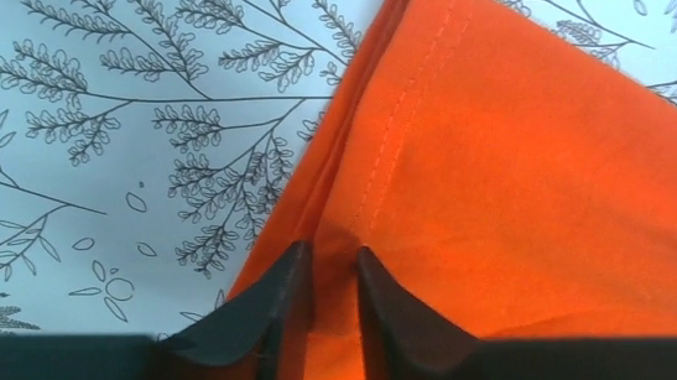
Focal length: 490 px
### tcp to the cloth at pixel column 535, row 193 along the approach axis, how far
1.4 centimeters

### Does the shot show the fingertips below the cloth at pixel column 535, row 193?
yes

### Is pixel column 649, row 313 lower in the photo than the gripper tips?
yes

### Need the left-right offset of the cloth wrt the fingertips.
right by 6.3 centimeters

